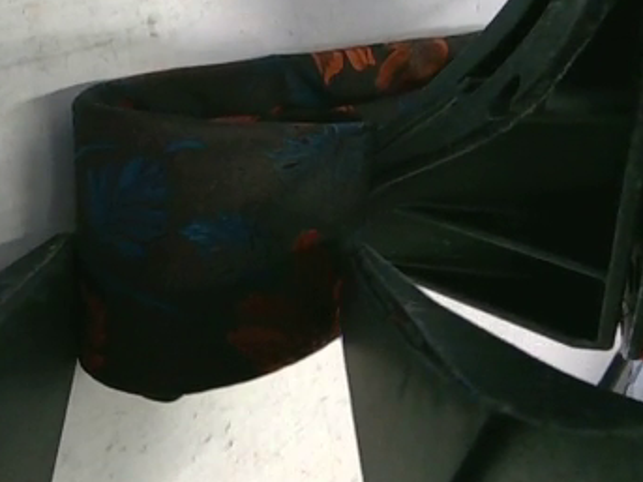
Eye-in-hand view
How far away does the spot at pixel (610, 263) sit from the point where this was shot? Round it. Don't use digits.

Six inches

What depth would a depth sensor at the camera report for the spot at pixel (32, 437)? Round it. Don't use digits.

Four inches

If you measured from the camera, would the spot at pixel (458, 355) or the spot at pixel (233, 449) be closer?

The spot at pixel (458, 355)

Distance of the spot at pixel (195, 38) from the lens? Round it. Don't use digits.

Seven inches

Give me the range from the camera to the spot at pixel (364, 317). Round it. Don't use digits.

Five inches

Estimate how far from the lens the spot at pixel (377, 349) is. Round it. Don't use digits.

Four inches

